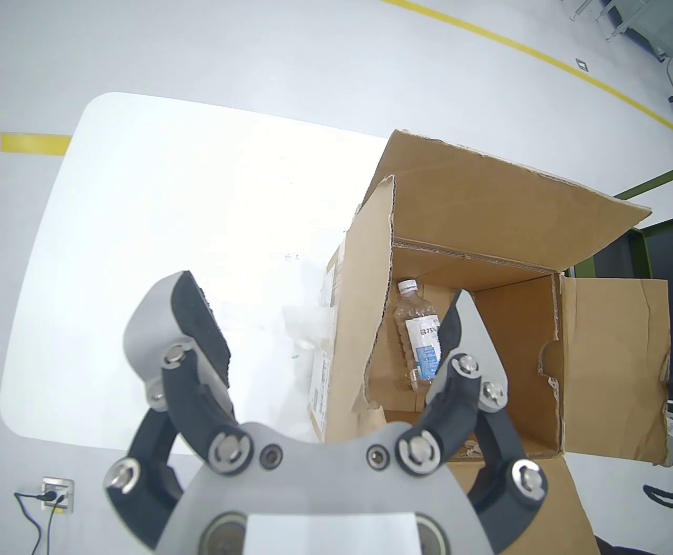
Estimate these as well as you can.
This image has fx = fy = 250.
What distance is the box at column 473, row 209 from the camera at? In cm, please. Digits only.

24.5

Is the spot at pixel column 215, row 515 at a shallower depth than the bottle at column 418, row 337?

Yes

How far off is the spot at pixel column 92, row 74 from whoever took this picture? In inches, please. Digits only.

41.9

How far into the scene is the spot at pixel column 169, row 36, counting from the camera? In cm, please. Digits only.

117.9

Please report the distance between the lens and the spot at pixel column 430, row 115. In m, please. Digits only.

1.391

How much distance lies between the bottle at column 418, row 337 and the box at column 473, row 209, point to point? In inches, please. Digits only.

8.4

